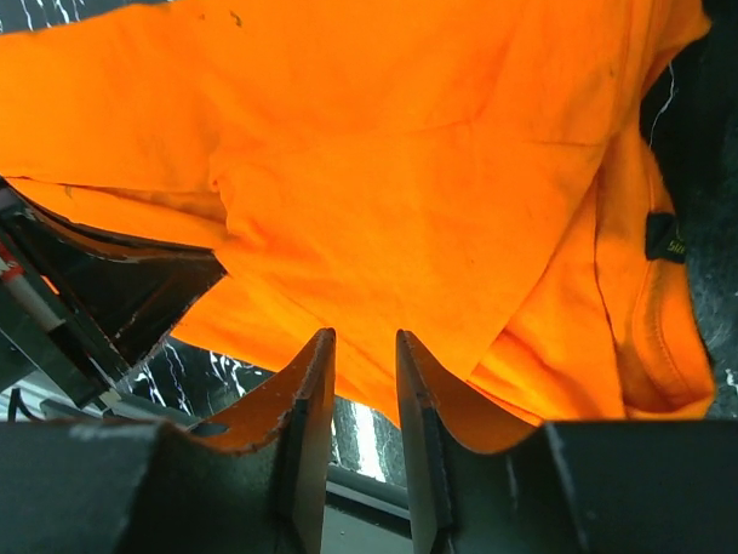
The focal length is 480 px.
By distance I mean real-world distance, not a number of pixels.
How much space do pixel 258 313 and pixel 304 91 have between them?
0.463ft

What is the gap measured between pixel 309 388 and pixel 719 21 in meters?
0.169

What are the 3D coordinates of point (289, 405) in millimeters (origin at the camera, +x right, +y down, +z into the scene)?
(-15, 24, 87)

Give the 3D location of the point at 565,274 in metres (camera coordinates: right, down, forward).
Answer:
(0.078, -0.001, 0.189)

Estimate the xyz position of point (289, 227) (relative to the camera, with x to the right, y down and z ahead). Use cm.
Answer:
(-4.3, -2.7, 25.7)

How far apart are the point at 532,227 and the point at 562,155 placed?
1.25 inches

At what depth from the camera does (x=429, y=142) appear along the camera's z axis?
196 millimetres

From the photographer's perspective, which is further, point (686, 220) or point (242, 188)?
point (242, 188)

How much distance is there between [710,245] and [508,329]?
82mm

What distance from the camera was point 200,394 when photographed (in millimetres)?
389

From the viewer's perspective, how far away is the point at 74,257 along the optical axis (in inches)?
7.75

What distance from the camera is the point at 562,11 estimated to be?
13.6 centimetres

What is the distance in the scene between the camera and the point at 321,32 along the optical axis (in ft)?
0.685

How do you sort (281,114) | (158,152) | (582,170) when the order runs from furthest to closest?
(158,152) > (281,114) > (582,170)

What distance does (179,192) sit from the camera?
30.2 cm

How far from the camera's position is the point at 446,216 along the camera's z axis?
208 mm

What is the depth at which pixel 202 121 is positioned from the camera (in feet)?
0.875

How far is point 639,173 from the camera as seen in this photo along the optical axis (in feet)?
0.501

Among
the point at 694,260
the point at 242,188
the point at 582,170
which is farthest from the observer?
the point at 242,188

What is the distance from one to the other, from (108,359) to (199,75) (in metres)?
0.154

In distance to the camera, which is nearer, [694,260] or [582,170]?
[582,170]

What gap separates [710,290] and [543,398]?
0.254 feet

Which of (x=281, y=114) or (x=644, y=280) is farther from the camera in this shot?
(x=281, y=114)
